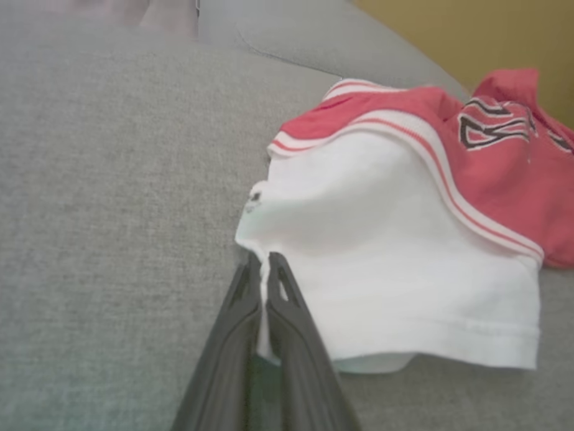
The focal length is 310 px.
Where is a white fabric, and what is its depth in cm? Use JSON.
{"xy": [415, 288], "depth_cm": 11.1}
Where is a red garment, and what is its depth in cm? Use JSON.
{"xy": [518, 170], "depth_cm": 17.1}
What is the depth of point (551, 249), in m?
0.159
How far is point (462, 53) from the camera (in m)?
0.731
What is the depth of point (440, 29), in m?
0.805
